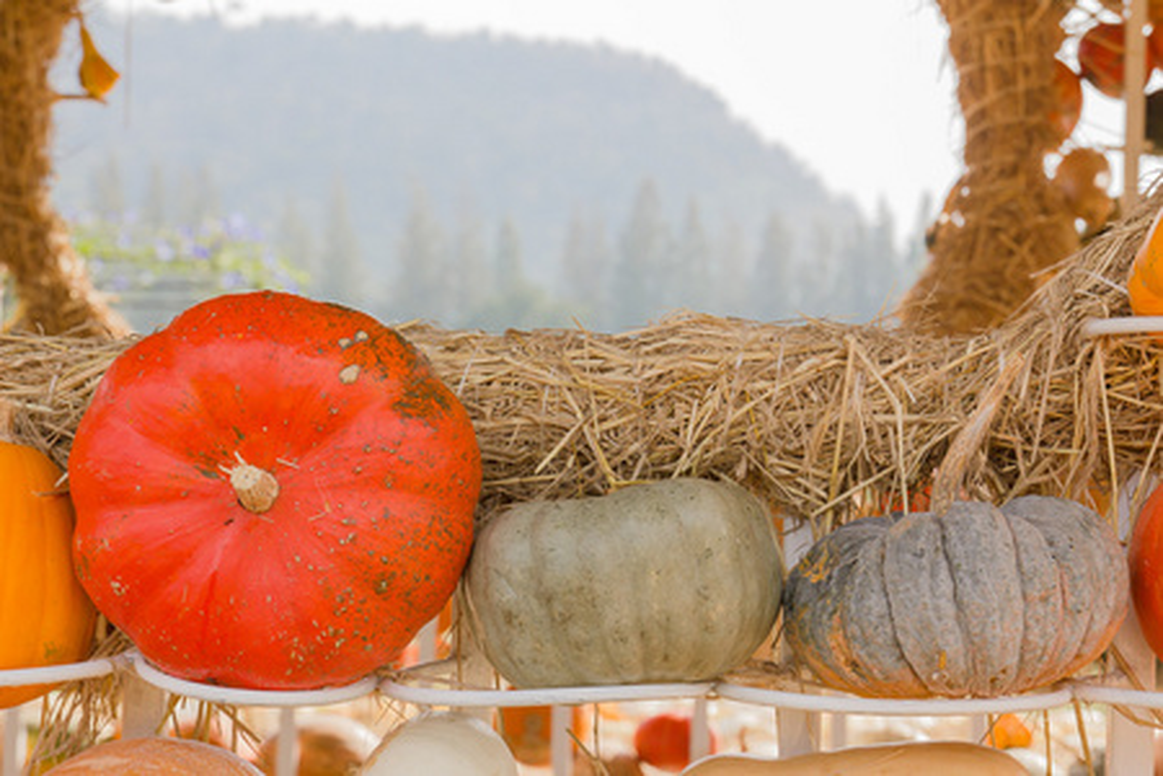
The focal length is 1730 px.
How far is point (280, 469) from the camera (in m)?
1.533
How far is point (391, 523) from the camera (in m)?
1.501
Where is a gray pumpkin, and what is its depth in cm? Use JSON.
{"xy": [957, 598], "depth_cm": 143.8}
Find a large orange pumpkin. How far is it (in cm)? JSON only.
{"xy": [272, 495], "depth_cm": 149.9}
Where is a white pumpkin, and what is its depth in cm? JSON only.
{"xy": [626, 585], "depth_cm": 148.0}
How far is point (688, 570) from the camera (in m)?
1.484
